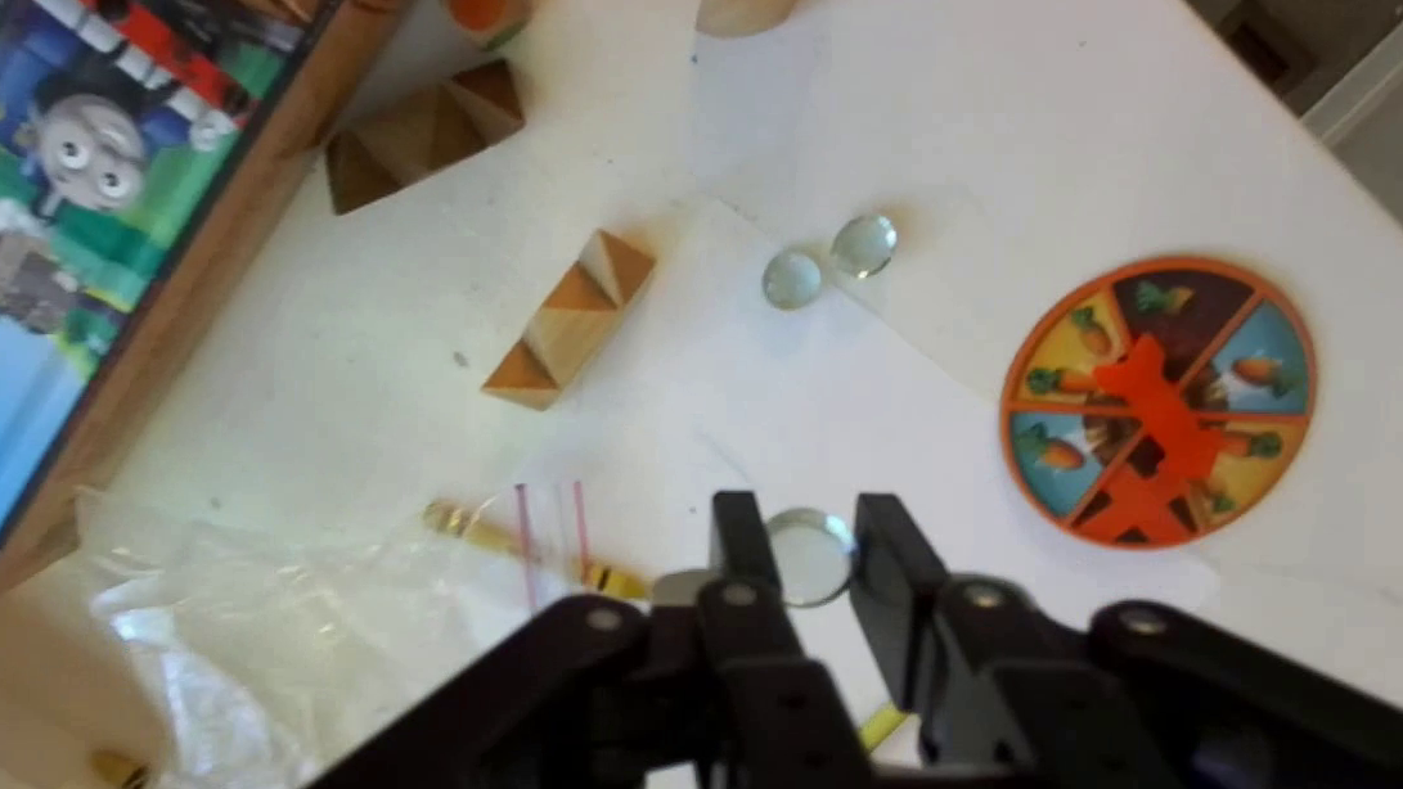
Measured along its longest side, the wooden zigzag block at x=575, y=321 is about 6.1cm.
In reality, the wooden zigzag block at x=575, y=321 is 2.2cm wide.
